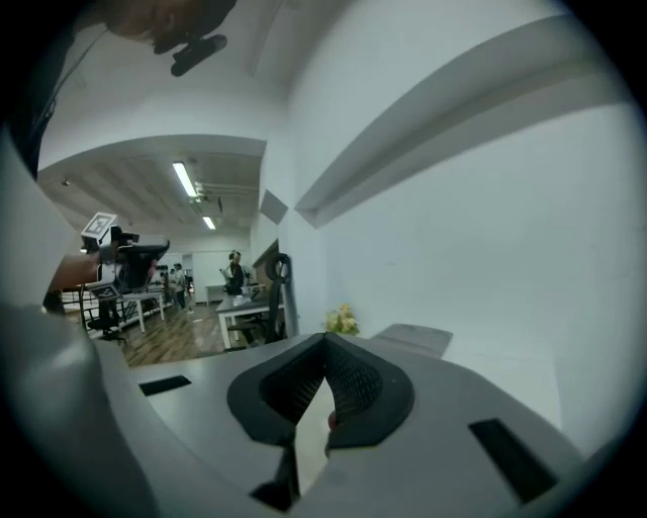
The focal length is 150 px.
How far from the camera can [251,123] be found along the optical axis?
0.978 metres

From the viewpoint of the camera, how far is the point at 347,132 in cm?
47.4

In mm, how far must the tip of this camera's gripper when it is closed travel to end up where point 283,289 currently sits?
1183

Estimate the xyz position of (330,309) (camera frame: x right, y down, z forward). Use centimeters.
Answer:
(3.6, 32.7, 97.1)

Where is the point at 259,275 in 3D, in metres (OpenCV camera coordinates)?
(-2.002, 0.510, 4.464)

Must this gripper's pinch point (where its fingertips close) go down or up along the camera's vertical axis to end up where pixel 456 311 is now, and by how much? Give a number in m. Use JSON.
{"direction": "down", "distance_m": 0.099}

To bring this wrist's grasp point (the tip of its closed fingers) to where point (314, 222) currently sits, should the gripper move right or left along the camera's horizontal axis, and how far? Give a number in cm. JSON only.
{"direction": "left", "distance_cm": 6.2}

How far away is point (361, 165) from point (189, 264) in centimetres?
621.8

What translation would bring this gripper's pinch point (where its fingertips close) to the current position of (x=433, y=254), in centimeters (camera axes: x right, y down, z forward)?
(34.6, -6.8, 31.2)

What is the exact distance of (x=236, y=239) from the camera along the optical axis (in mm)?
5261

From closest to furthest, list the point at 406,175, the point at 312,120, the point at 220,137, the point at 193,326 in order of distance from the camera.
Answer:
1. the point at 406,175
2. the point at 312,120
3. the point at 220,137
4. the point at 193,326

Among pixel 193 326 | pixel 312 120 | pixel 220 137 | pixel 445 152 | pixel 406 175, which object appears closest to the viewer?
pixel 445 152

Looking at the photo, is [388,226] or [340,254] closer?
[388,226]

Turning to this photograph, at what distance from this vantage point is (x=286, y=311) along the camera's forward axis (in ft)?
3.943

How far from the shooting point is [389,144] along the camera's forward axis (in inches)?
18.77

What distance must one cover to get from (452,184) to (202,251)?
6418 mm

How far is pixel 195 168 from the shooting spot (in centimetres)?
211.0

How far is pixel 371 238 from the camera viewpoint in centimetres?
64.4

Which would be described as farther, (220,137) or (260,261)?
(260,261)

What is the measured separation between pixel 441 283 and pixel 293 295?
0.846 metres

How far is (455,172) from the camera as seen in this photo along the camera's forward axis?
0.327 meters

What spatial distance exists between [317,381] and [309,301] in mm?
935

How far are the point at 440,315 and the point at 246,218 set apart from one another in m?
5.341

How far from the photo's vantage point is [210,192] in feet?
8.739

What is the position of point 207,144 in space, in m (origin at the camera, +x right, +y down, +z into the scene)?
(-0.977, -0.962, 0.908)

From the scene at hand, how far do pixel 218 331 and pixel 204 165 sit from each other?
314.8 cm

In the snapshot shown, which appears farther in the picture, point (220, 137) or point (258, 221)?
point (258, 221)
